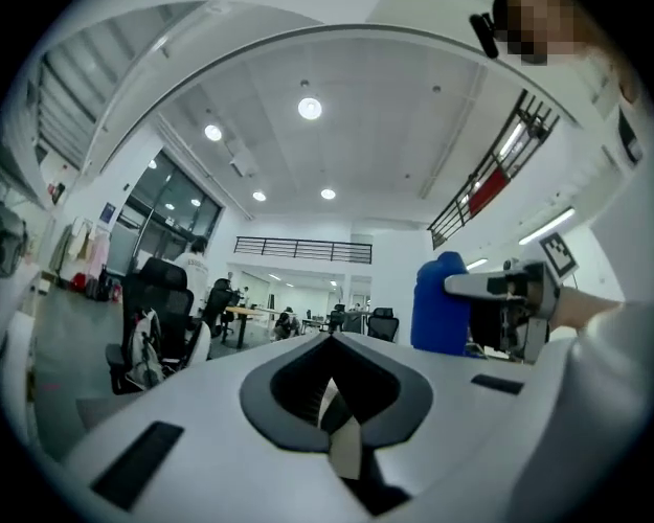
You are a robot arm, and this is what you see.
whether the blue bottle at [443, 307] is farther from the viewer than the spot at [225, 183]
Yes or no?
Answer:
No.
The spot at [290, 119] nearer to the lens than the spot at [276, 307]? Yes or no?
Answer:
Yes.
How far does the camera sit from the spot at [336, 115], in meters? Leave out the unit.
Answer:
3.45
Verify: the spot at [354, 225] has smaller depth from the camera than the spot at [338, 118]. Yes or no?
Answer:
No.
